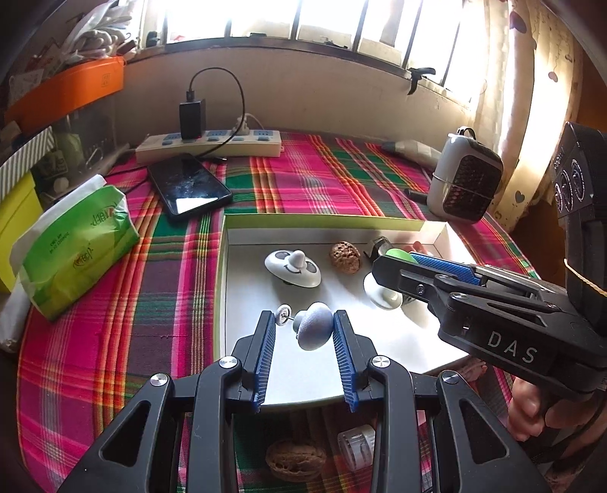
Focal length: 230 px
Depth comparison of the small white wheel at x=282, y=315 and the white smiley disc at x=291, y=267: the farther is the white smiley disc.
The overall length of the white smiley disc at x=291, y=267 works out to 4.5 centimeters.
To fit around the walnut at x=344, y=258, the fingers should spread 3.0 centimeters.
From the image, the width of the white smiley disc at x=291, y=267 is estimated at 2.6 centimeters.
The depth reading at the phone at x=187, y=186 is 25.2 centimeters.
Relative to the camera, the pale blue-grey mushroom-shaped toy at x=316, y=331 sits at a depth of 10.9 centimeters.
